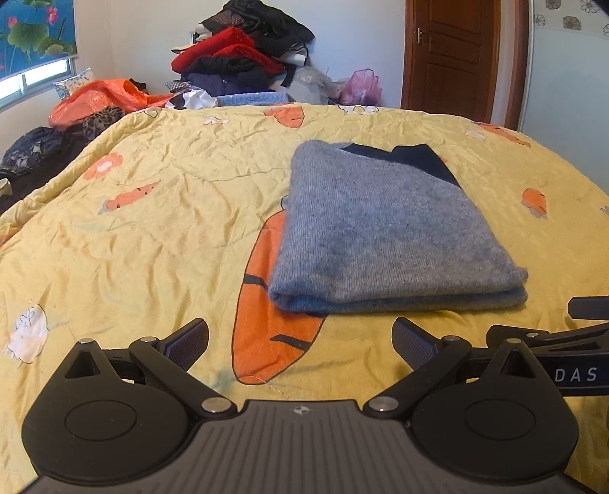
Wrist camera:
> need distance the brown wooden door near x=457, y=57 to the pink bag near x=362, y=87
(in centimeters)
97.0
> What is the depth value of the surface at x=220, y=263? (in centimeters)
23.5
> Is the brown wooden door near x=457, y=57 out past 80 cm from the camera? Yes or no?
Yes
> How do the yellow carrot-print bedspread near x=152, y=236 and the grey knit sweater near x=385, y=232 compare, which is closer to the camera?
grey knit sweater
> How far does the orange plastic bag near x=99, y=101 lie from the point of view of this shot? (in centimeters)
66.0
